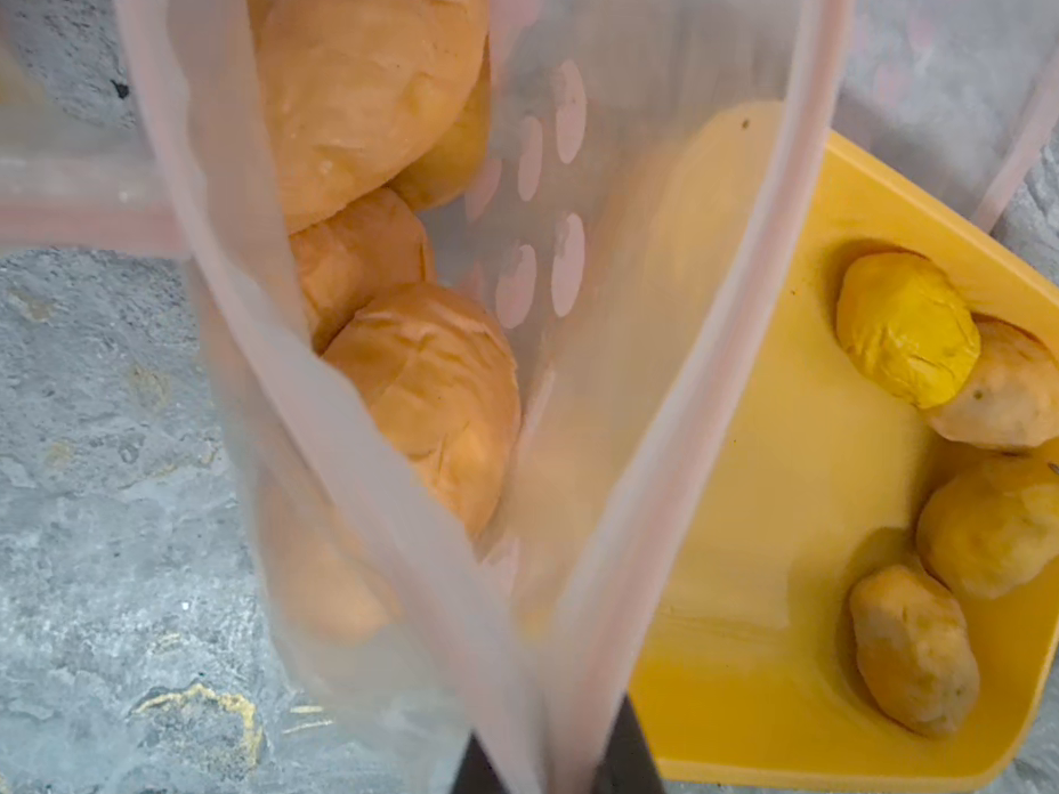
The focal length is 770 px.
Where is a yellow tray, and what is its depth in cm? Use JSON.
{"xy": [752, 702], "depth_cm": 37.9}
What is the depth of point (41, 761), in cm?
26.0
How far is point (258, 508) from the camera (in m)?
0.278
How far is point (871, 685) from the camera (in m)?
0.414
